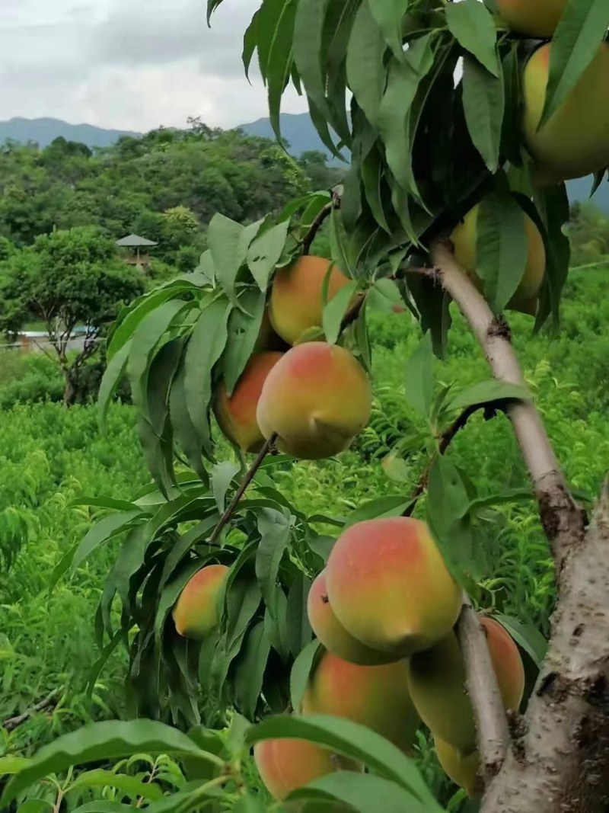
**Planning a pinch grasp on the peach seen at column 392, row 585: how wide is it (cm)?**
7.3 cm.

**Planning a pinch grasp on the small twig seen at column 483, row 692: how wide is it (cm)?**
1.7 cm.

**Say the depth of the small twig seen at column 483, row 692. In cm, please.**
79.6 cm.

